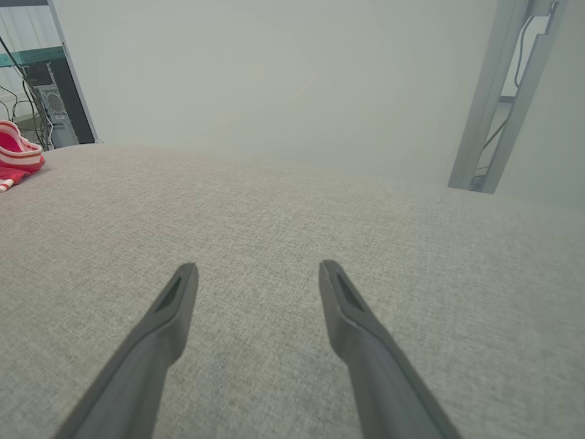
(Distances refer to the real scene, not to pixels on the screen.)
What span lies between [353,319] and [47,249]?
0.619 feet

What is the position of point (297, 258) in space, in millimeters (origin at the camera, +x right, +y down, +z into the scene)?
(2, 21, 156)

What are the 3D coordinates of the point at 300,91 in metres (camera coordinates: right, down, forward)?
(0.011, -0.224, 0.552)

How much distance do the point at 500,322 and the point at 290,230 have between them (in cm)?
10.7

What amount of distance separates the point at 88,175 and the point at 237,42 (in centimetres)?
40.4

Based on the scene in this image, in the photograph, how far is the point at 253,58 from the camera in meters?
0.559

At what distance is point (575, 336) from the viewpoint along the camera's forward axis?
11.8cm

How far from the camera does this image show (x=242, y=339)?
112 mm

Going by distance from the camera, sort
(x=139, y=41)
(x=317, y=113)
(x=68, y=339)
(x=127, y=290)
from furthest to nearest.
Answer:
1. (x=139, y=41)
2. (x=317, y=113)
3. (x=127, y=290)
4. (x=68, y=339)

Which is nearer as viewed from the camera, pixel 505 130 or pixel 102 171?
pixel 102 171

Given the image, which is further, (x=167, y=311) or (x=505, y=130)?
(x=505, y=130)

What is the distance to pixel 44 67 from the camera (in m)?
1.149

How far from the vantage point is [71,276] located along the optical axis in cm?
14.3

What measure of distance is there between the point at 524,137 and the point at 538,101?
4.8 cm

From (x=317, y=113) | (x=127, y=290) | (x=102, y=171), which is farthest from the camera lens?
(x=317, y=113)

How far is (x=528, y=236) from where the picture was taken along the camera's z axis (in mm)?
182

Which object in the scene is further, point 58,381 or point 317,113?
point 317,113

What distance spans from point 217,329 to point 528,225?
0.631ft

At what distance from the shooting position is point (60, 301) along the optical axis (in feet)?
0.419

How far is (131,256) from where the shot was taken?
0.516 feet

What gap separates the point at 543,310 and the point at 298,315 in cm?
10.0

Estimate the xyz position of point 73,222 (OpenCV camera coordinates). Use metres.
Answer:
(-0.154, 0.002, 0.193)

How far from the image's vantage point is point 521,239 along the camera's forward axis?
0.179 metres
